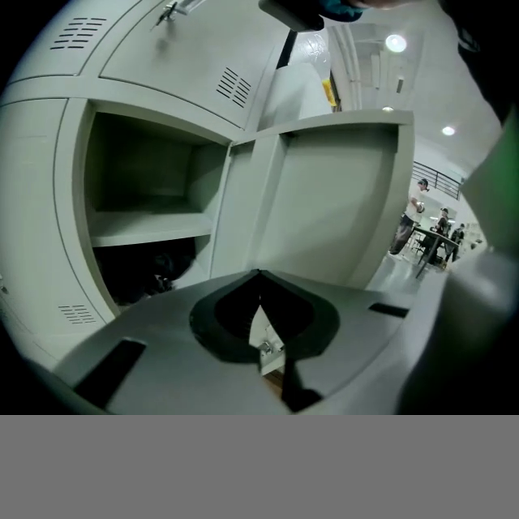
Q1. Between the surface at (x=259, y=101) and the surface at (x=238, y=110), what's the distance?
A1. 6.7 cm.

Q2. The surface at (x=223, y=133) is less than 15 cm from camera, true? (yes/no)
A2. No.

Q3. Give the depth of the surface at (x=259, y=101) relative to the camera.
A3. 22.4 cm.

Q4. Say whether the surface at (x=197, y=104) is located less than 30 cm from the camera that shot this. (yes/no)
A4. Yes.

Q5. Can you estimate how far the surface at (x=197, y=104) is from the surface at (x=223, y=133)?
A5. 6.8 cm.

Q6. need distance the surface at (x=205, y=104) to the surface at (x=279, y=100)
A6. 26.3 cm.

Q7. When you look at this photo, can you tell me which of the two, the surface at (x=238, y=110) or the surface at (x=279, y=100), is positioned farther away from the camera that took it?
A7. The surface at (x=279, y=100).

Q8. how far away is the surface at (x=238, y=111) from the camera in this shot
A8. 20.0 cm.

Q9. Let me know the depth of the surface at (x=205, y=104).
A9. 15.3 cm.

